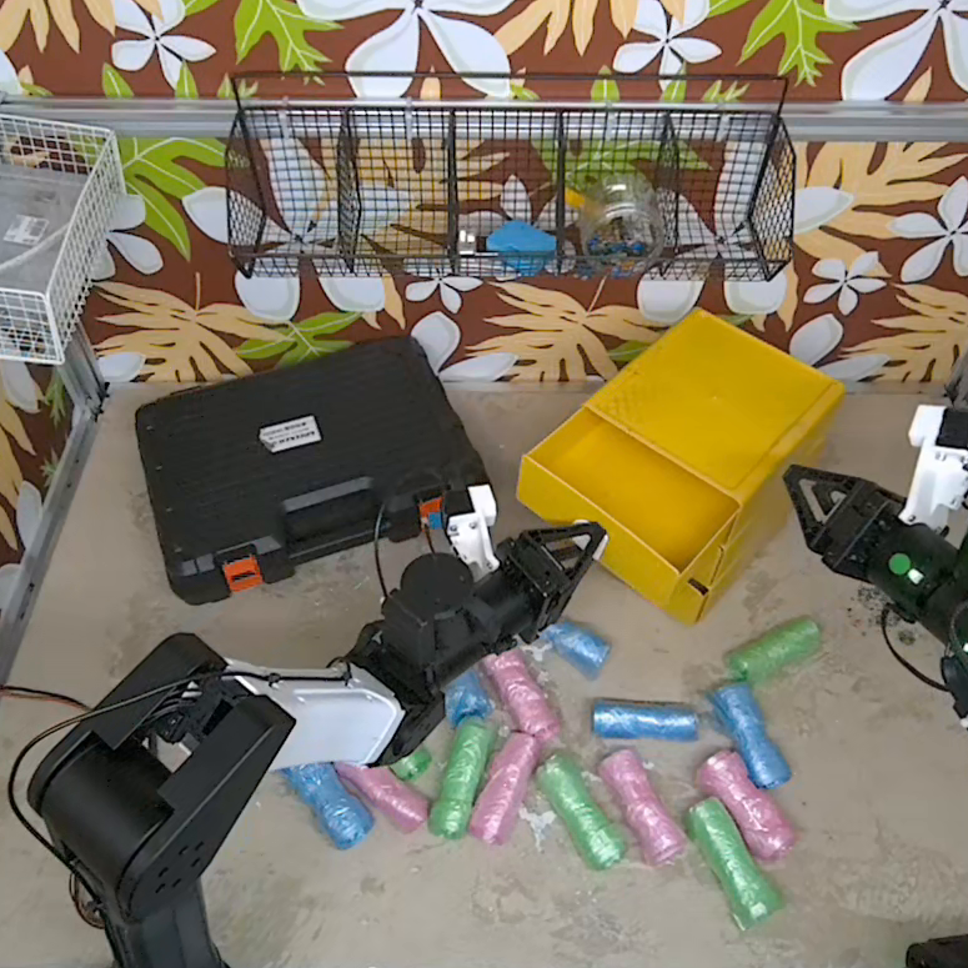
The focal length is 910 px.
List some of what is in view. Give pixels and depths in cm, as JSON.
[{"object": "black plastic tool case", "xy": [256, 477], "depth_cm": 105.7}]
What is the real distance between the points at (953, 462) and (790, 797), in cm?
39.2
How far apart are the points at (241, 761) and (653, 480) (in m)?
0.560
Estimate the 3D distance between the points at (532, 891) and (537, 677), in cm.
21.1
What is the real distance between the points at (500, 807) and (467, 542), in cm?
25.4
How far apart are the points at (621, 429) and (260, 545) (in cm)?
40.6
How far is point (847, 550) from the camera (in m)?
0.656
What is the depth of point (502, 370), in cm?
126.3
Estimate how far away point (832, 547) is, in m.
0.665
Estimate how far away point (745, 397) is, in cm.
91.7
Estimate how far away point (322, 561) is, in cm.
103.9
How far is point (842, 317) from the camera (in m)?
1.187
